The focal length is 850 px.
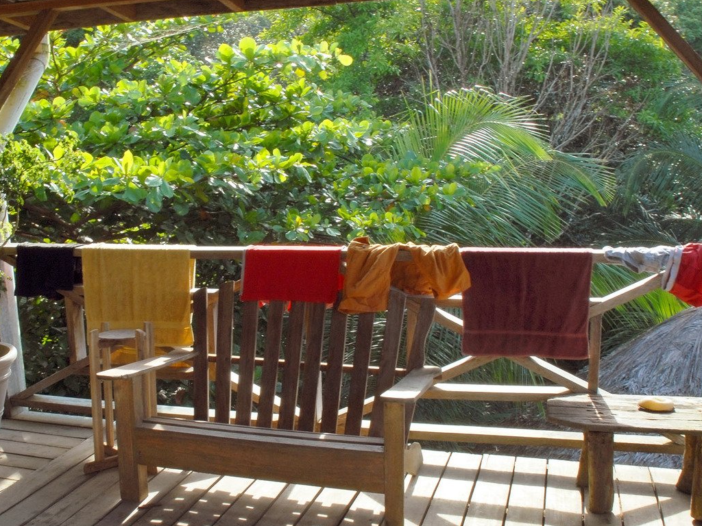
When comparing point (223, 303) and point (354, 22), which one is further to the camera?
point (354, 22)

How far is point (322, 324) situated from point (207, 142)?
3.34m

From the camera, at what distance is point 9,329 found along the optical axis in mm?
4594

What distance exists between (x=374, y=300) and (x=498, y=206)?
5909 millimetres

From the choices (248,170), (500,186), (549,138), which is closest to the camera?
(248,170)

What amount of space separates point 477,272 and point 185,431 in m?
1.30

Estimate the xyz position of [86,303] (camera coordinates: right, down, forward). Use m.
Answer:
(-1.22, 0.19, 3.84)

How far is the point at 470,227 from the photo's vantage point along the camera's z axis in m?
8.66

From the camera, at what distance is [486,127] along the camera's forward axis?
925 centimetres

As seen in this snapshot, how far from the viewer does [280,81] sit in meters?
10.6

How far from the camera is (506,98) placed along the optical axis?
1187 cm

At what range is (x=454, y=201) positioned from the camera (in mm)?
7770

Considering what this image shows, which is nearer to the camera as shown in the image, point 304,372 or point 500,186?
point 304,372

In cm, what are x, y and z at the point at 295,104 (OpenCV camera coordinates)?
(-47, -134, 719)

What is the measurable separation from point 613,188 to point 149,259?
857 centimetres

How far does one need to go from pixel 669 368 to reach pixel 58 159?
5.22 meters

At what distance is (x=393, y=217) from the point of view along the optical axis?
6665mm

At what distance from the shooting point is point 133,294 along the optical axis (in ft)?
12.4

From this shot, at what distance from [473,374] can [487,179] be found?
2.10m

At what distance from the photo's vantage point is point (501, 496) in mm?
3510

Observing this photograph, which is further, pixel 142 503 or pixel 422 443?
pixel 422 443

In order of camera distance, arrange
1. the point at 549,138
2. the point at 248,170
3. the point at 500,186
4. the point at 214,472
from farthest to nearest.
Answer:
the point at 549,138
the point at 500,186
the point at 248,170
the point at 214,472

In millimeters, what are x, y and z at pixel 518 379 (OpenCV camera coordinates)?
(1659, 1157, 8668)
